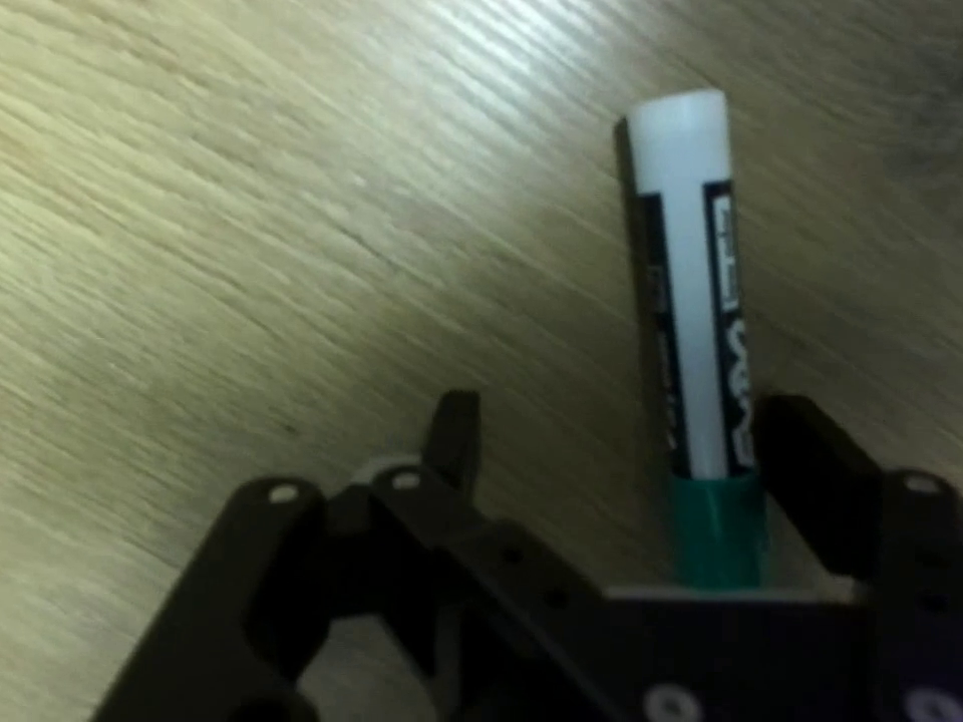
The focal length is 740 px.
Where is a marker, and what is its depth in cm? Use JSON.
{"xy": [677, 126], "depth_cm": 14.6}
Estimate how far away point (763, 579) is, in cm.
15.9
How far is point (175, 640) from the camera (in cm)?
8.5
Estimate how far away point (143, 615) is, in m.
0.17
